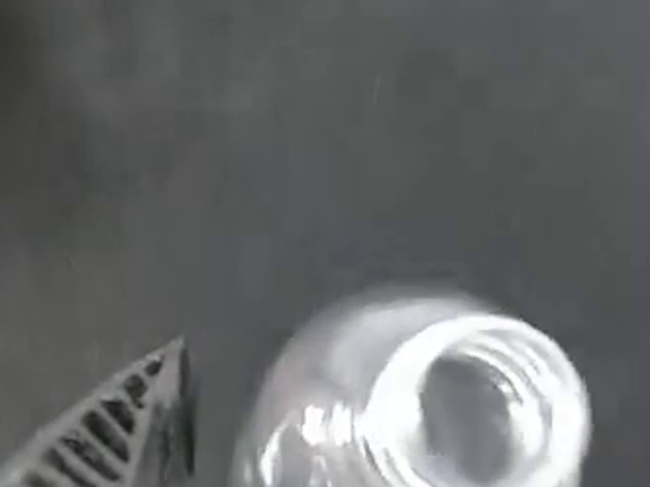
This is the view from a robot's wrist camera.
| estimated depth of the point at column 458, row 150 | 22 centimetres |
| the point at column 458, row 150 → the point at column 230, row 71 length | 6 centimetres |
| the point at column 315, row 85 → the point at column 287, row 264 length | 5 centimetres |
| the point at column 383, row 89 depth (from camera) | 22 centimetres |
